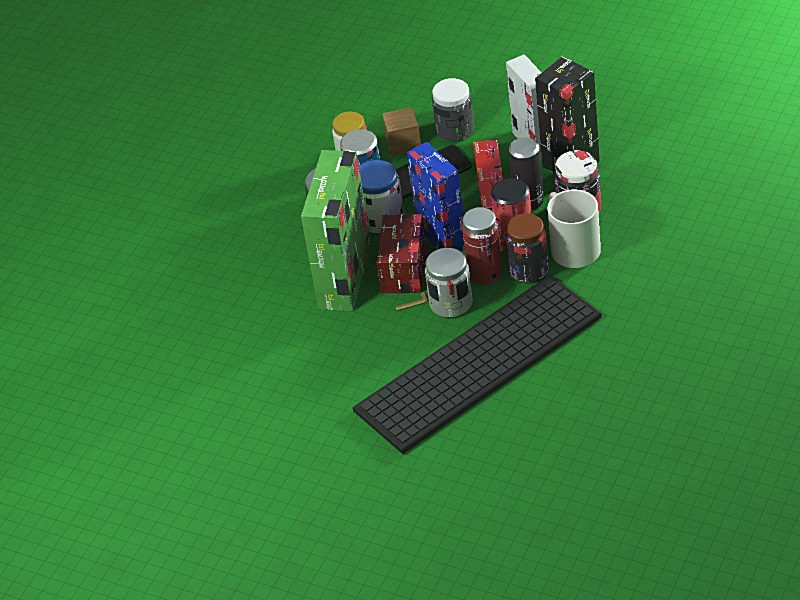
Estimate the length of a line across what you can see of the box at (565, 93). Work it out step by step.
True span: about 16.5 cm
Edge pixels: (562, 56), (570, 150)
Apparent span = sqrt((570 - 562)^2 + (150 - 56)^2) = 94 px
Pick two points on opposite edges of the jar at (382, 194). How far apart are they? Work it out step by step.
True span: about 6.6 cm
Edge pixels: (364, 198), (400, 192)
Apparent span = sqrt((400 - 364)^2 + (198 - 192)^2) = 36 px
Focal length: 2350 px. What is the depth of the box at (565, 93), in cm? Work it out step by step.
Distance from the camera = focal length * true span / apparent span = 2350 * 16.5 / 94 = 412.5 cm
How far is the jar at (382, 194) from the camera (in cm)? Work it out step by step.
Distance from the camera = focal length * true span / apparent span = 2350 * 6.6 / 36 = 430.8 cm
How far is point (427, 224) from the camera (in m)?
4.104
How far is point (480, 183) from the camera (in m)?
4.168
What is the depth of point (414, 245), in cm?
402.1
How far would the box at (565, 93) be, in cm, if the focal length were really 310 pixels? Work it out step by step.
Distance from the camera = focal length * true span / apparent span = 310 * 16.5 / 94 = 54.4 cm
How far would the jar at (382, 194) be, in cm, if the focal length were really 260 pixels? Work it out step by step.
Distance from the camera = focal length * true span / apparent span = 260 * 6.6 / 36 = 47.7 cm
